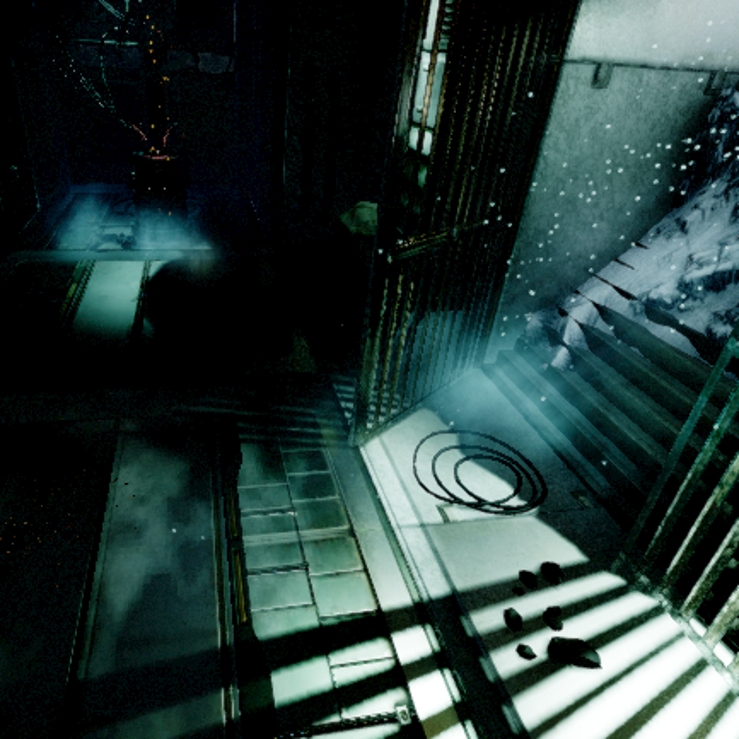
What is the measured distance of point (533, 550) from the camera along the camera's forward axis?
3.50m

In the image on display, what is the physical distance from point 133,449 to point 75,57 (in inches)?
333

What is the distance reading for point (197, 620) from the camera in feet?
8.89

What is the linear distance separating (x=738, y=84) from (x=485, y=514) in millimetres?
3964

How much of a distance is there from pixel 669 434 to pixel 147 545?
3.48m

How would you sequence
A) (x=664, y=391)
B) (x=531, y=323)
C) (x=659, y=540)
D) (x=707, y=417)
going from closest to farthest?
(x=659, y=540), (x=707, y=417), (x=664, y=391), (x=531, y=323)

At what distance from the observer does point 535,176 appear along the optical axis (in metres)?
4.59

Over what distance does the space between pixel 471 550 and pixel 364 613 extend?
2.75 ft

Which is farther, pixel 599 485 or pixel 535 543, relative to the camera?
pixel 599 485

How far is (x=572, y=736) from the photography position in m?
2.57

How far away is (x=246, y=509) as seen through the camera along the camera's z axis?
11.2ft

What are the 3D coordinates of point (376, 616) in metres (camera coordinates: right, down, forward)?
(0.02, 1.31, 2.92)

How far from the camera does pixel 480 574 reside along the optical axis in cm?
328

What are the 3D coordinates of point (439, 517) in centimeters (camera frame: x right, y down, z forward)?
(43, 96, 362)

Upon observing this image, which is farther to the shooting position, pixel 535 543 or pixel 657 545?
pixel 535 543

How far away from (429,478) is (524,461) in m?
0.79

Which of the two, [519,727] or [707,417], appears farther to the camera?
[707,417]

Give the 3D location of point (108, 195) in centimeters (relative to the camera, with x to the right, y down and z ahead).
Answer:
(-501, -333, 987)

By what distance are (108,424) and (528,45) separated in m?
4.12

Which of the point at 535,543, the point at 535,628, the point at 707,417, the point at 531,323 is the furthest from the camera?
the point at 531,323

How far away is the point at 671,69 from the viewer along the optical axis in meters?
4.46

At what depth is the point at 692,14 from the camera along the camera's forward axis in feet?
14.1

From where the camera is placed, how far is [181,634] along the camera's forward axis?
263 centimetres
